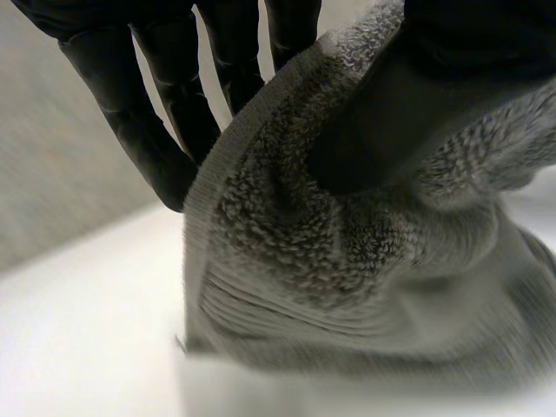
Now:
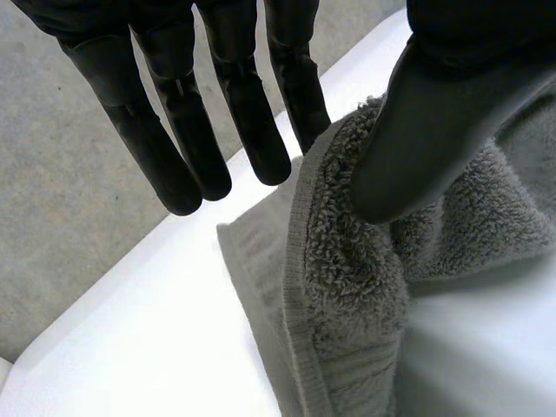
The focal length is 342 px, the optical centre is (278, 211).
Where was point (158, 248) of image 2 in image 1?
[149, 232]
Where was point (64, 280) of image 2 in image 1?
[40, 231]
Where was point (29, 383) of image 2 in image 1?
out of view
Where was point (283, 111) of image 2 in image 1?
hidden
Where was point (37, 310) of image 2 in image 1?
[1, 254]
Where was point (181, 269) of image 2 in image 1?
[166, 269]
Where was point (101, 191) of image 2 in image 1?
[109, 152]
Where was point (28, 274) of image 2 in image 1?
[3, 213]
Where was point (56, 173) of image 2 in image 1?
[69, 118]
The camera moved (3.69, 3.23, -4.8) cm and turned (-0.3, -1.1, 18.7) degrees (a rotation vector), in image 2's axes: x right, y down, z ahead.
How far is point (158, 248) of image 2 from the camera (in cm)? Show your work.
Same point in image 1: (149, 232)
Lens distortion: small
Without the rotation = (149, 232) rotated by (0.3, 1.1, -18.7) degrees = (170, 269)
Shift in y = 269 − 248 = 21 px
Pixels from centre = 269 − 211 = 58 px
Depth = (focal length × move down − pixels from centre × move ahead) ÷ shift = (342 × 3.23 − 58 × (-4.8)) ÷ 21 = (1104.66 − (-278.4)) ÷ 21 = 1383.06 ÷ 21 = 65.9 cm
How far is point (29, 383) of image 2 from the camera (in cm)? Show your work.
Same point in image 1: out of view, so can't triangulate
Depth by eye ≈ 52.1 cm
